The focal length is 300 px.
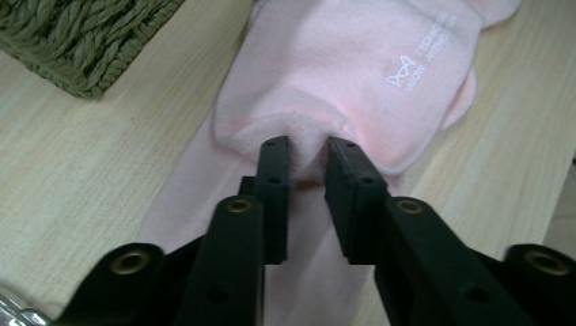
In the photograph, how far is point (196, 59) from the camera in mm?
122

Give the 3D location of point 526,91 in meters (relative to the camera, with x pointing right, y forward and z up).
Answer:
(0.107, 0.131, 0.032)

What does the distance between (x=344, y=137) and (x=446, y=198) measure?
0.173 ft

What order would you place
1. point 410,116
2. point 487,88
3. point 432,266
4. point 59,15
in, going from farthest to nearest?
point 487,88
point 410,116
point 59,15
point 432,266

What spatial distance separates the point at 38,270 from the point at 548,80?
0.22 meters

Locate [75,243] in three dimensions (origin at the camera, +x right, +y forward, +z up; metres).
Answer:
(-0.074, 0.102, -0.028)

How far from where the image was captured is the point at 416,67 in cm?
10.3

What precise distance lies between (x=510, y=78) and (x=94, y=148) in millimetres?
178

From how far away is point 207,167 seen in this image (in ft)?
0.33

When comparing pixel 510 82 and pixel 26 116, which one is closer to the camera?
pixel 26 116

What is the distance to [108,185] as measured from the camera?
0.11 meters

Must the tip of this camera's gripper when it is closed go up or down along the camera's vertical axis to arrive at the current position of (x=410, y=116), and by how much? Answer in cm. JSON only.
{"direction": "up", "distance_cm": 1.8}

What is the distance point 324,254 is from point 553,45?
14.7 cm

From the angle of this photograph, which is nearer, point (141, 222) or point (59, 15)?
point (59, 15)

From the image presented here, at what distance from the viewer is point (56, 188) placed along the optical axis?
106 millimetres

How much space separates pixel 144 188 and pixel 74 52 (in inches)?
1.95

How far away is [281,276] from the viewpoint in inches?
4.12

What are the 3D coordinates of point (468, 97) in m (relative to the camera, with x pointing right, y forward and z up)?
(0.070, 0.114, 0.026)

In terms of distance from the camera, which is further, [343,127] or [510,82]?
[510,82]

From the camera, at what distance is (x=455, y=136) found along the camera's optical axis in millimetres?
123

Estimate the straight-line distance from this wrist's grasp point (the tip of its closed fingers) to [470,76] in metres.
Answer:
0.07

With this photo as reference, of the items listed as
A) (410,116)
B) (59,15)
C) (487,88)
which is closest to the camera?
(59,15)

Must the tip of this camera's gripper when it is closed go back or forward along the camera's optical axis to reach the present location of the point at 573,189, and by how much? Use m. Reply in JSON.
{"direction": "forward", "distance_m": 0.037}

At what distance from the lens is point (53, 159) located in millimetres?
108

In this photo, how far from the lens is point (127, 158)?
0.11m

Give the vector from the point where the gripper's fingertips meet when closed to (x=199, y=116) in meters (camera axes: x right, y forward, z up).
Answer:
(-0.045, 0.005, 0.020)
